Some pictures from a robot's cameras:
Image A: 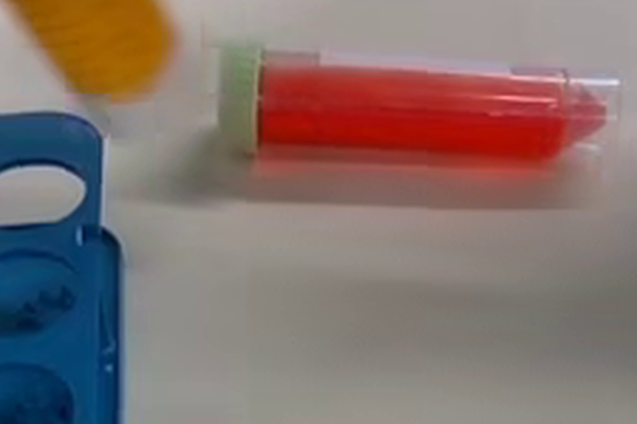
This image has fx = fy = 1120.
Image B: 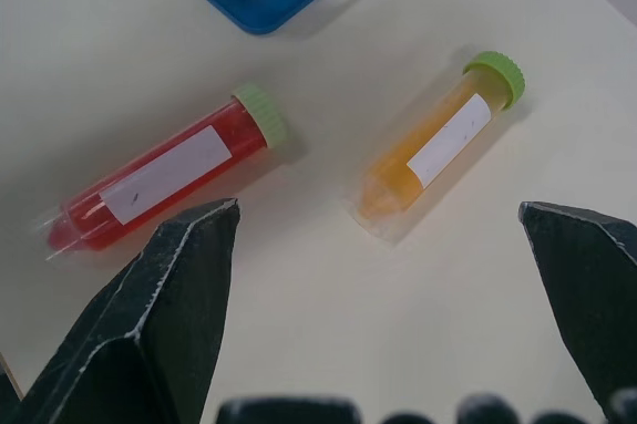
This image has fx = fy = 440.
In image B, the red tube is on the left.
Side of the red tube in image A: right.
